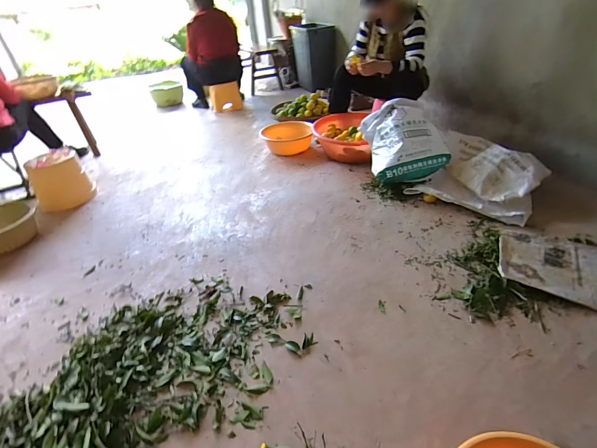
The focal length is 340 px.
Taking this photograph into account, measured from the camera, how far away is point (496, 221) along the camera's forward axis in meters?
1.36

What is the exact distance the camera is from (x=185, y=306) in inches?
45.00

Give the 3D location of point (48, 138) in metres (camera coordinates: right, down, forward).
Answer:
(-1.598, -0.547, 2.181)

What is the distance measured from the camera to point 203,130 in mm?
2647

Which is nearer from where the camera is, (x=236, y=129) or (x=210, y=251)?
(x=210, y=251)

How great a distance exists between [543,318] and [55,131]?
2697 millimetres

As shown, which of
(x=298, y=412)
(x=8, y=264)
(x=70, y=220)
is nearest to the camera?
(x=298, y=412)

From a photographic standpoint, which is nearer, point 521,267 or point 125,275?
point 521,267

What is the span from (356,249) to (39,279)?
1.23 m

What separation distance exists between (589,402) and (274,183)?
143.8 centimetres

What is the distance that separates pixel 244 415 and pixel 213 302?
0.40 metres

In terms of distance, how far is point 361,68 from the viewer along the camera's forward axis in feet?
5.80

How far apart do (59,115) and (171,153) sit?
695 mm

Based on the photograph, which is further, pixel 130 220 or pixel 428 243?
pixel 130 220

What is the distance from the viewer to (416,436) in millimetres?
771

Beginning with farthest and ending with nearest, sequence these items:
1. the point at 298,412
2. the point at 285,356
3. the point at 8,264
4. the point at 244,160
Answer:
the point at 244,160 → the point at 8,264 → the point at 285,356 → the point at 298,412

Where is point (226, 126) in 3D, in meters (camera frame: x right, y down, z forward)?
(-0.565, -0.771, 2.663)

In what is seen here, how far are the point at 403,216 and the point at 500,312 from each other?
568 mm

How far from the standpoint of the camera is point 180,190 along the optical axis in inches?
72.26

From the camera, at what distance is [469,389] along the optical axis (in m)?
0.85

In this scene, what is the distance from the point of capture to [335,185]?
174.9 cm

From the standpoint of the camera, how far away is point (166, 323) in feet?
3.54

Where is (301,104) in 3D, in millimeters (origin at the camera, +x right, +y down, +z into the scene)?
(26, -888, 2500)
